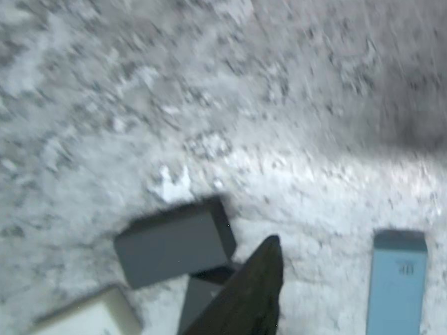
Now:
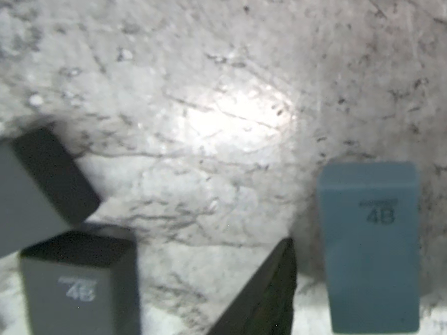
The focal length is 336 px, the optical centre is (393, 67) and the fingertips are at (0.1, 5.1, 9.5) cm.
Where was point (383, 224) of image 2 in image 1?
[407, 275]
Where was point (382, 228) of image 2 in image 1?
[406, 277]
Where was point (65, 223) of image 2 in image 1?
[226, 259]
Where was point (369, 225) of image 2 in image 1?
[399, 275]
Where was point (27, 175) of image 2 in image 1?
[214, 227]
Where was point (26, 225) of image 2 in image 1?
[202, 258]
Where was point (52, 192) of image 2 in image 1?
[222, 239]
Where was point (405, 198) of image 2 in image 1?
[420, 261]
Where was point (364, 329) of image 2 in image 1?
out of view
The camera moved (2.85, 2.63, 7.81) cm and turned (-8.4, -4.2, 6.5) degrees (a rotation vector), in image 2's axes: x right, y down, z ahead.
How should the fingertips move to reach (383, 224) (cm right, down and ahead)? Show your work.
In image 1: (407, 275)
Lens distortion: small
Without the rotation = (407, 275) rotated by (8.4, 4.2, -6.5) degrees = (449, 210)
Parallax in x = 449 - 383 = 66 px
Pixels from centre = 449 - 393 = 56 px
Depth = (focal length * move right - pixels from centre * move ahead) / parallax = (336 * 2.85 - 56 * 7.81) / 66 = (957.6 - 437.36) / 66 = 520.24 / 66 = 7.9 cm
Right of the camera ≈ -0.2 cm
Down from the camera ≈ 3.4 cm
From the fingertips = (right, down, depth) - fingertips = (-0.2, 3.4, 7.9) - (0.1, 5.1, 9.5) = (-0.3, -1.7, -1.6) cm
Between the fingers? no
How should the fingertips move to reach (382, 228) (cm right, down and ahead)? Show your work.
In image 1: (406, 277)
Lens distortion: small
Without the rotation = (406, 277) rotated by (8.4, 4.2, -6.5) degrees = (448, 211)
Parallax in x = 448 - 382 = 66 px
Pixels from centre = 448 - 393 = 55 px
Depth = (focal length * move right - pixels from centre * move ahead) / parallax = (336 * 2.85 - 55 * 7.81) / 66 = (957.6 - 429.55) / 66 = 528.05 / 66 = 8.0 cm
Right of the camera ≈ -0.3 cm
Down from the camera ≈ 3.6 cm
From the fingertips = (right, down, depth) - fingertips = (-0.3, 3.6, 8.0) - (0.1, 5.1, 9.5) = (-0.4, -1.5, -1.5) cm
Between the fingers? no
